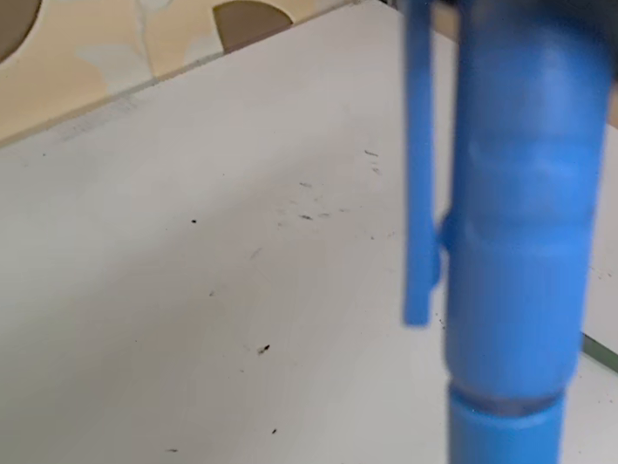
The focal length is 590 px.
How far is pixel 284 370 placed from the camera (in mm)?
394

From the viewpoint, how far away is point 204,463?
1.161ft

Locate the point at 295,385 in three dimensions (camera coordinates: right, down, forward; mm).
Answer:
(-7, 91, 385)

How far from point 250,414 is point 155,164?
24.3cm

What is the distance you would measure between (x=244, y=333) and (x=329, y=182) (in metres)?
0.158

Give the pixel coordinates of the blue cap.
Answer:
(519, 201)

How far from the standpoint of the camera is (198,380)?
1.292ft

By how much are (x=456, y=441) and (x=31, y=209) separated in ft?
1.642

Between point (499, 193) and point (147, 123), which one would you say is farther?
point (147, 123)

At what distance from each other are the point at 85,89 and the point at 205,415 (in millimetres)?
350

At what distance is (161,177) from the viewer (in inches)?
20.97

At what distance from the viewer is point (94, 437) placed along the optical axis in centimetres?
37.3

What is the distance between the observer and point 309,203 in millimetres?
505

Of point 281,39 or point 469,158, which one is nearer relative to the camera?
point 469,158

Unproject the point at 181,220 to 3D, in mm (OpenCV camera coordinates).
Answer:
(-87, -5, 497)

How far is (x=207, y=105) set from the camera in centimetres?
60.6

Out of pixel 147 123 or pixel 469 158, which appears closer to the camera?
pixel 469 158

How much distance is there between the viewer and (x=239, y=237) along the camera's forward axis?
0.482 metres
